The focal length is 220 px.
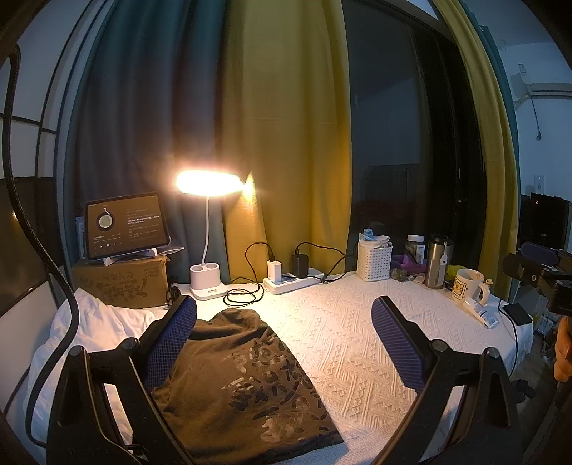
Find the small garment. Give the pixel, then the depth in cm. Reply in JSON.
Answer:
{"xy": [247, 379], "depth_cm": 28.4}

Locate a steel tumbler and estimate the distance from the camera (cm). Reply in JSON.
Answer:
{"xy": [438, 263], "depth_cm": 54.1}

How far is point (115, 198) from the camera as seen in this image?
48.1 centimetres

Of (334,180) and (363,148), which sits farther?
(363,148)

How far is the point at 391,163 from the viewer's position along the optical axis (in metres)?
0.993

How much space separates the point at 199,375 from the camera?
28.3 centimetres

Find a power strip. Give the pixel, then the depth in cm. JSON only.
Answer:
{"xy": [293, 283], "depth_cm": 65.4}

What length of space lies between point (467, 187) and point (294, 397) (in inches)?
48.16

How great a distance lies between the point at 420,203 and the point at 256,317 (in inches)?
47.95

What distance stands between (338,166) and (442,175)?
2.742 feet

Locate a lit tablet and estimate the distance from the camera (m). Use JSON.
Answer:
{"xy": [125, 225], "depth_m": 0.479}

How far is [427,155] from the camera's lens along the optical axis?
1.044 m

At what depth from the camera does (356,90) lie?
0.811 m

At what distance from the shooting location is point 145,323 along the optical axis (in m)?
0.371

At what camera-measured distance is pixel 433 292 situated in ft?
1.826

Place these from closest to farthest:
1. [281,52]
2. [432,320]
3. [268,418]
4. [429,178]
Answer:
[268,418], [432,320], [281,52], [429,178]

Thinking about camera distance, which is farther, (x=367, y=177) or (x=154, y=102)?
(x=367, y=177)

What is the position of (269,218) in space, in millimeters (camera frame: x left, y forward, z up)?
(41, 649, 52)

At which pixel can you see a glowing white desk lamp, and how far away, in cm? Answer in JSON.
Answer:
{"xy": [207, 182], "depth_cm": 51.9}

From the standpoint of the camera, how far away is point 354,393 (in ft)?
0.908

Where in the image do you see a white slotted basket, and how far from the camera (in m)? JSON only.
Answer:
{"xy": [374, 263], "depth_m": 0.672}

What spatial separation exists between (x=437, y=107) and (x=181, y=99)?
1301 mm

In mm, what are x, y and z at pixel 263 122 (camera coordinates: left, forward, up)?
(53, 536, 307)
